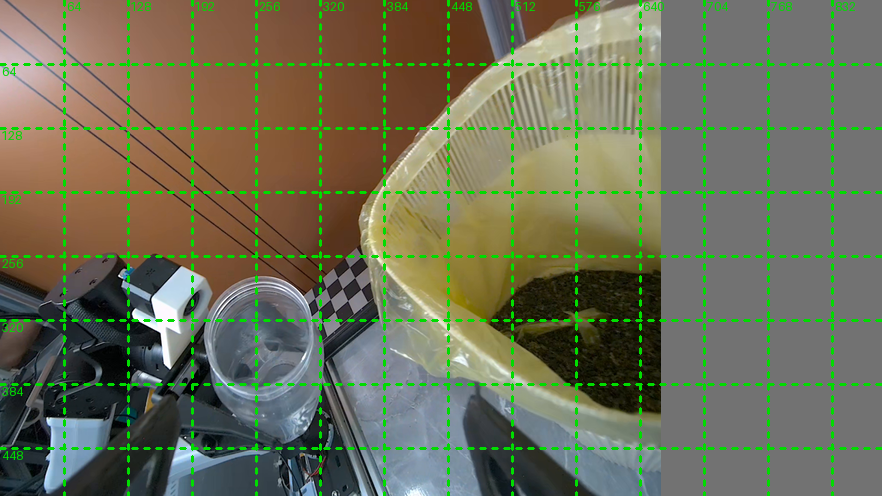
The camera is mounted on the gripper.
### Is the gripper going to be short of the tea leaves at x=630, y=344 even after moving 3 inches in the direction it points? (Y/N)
Y.

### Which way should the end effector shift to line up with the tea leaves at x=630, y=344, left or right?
right

